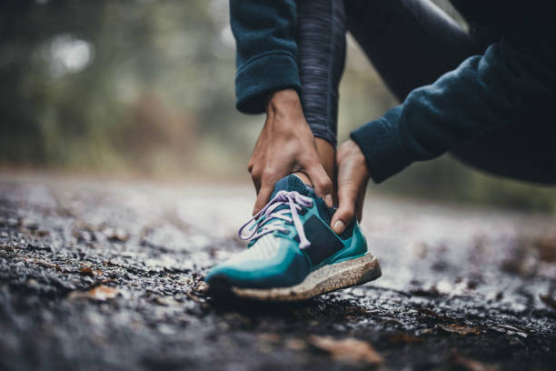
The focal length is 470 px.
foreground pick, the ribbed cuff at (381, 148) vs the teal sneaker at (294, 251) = The teal sneaker.
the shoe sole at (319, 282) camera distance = 61 centimetres.
